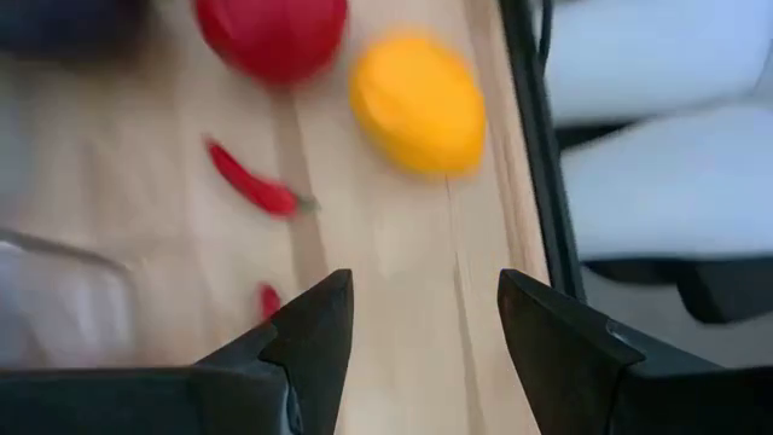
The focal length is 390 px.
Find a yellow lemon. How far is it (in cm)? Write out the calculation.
Position in the image: (417, 102)
Edge pixels: (383, 39), (455, 173)
Apparent size = √((455 − 383)² + (173 − 39)²) = 152 px
Actual size ≈ 6.9 cm
Depth = focal length × actual size / apparent size = 390 × 6.9 / 152 = 17.7 cm
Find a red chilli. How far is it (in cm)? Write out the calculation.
Position in the image: (255, 181)
Edge pixels: (209, 156), (295, 212)
Apparent size = √((295 − 209)² + (212 − 156)²) = 103 px
Actual size ≈ 5.1 cm
Depth = focal length × actual size / apparent size = 390 × 5.1 / 103 = 19.3 cm
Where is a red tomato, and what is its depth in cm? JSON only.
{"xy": [272, 38], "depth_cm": 15.5}
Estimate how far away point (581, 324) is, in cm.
7.2
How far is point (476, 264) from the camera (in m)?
0.222
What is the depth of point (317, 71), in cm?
17.6
